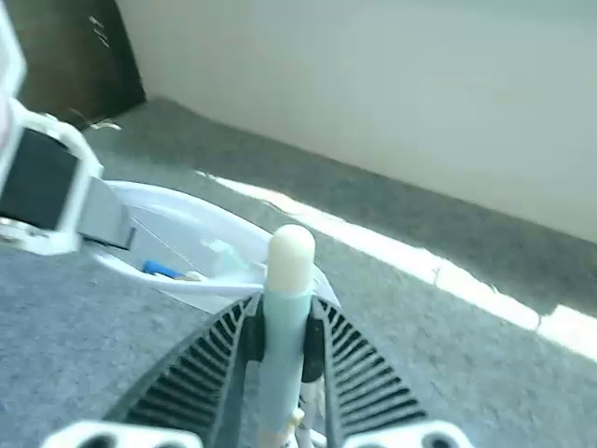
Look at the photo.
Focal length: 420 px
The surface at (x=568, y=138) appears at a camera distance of 41.2 cm.
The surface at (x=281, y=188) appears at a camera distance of 54.9 cm.
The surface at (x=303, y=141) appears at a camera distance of 61.7 cm.
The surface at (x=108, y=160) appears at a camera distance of 61.9 cm.
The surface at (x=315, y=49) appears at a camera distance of 51.6 cm.
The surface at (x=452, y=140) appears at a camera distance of 48.1 cm.
